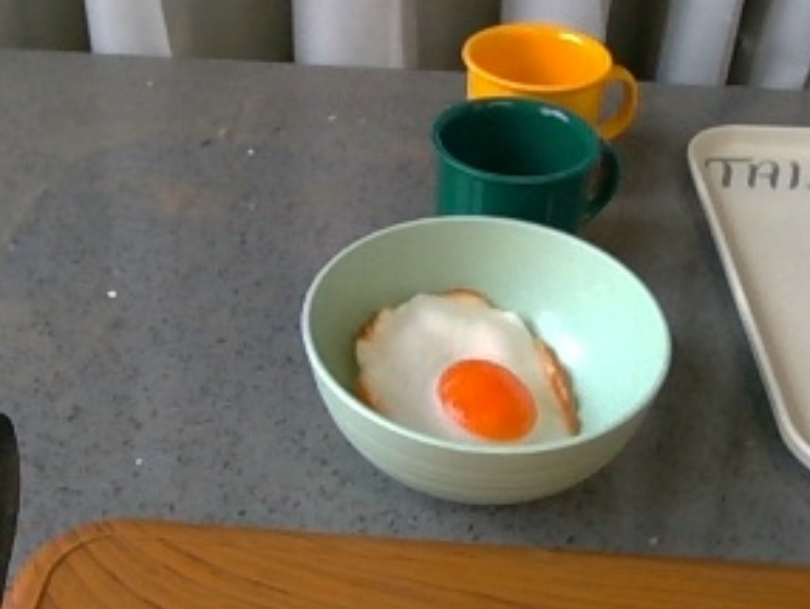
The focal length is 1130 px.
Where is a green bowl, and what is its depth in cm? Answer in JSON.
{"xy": [599, 315], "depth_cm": 43.1}
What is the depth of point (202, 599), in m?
0.350
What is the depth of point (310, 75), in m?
0.696
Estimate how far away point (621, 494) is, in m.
0.405
